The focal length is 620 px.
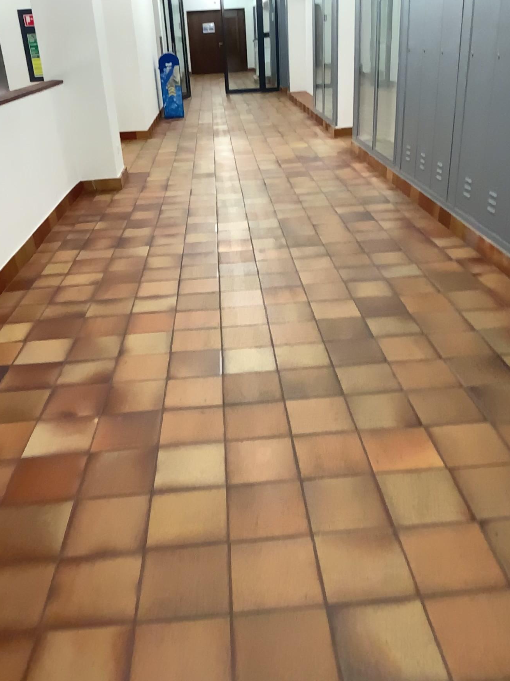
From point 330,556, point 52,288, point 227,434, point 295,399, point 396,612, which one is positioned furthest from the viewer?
point 52,288

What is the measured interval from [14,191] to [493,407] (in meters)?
3.34

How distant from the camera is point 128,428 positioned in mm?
2429

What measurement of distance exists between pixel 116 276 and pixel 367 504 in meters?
2.55

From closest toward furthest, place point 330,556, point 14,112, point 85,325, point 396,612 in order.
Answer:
point 396,612
point 330,556
point 85,325
point 14,112

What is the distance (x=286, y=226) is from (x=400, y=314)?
5.77ft

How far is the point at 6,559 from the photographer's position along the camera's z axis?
183 cm

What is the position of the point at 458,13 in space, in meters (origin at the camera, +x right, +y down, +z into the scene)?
(1.34, -2.15, 4.08)

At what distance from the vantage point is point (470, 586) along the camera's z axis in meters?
1.67

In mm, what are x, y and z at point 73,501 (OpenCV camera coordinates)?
(-596, 526, 2047)

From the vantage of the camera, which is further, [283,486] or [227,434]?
[227,434]

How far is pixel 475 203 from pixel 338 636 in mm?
3212

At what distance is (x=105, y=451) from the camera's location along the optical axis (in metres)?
2.29

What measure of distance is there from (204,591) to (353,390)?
116cm

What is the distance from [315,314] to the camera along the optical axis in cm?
332

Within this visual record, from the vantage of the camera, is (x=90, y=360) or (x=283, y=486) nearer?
(x=283, y=486)

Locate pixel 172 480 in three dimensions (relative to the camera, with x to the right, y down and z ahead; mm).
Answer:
(-281, 477, 2124)

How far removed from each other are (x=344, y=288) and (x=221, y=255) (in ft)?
3.30

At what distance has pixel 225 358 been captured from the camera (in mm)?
2907

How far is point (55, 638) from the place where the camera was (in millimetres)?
1580

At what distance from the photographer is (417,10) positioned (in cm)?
491

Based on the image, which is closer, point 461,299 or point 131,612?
point 131,612

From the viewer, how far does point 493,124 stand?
368cm
